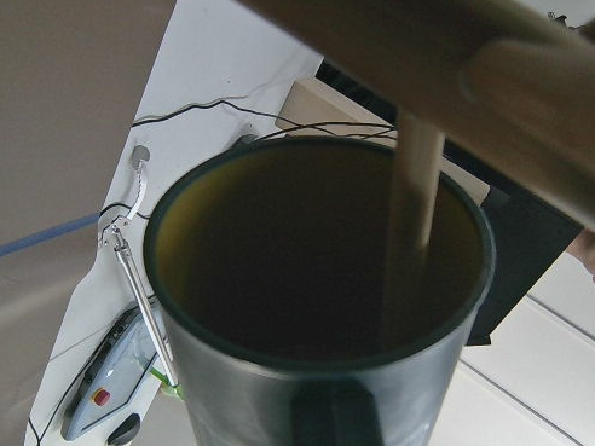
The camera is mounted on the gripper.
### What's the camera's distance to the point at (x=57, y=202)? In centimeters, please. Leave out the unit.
43.0

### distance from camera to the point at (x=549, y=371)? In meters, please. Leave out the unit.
2.303

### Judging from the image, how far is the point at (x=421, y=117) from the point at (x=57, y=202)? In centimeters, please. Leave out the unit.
38.5

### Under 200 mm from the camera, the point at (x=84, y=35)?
No

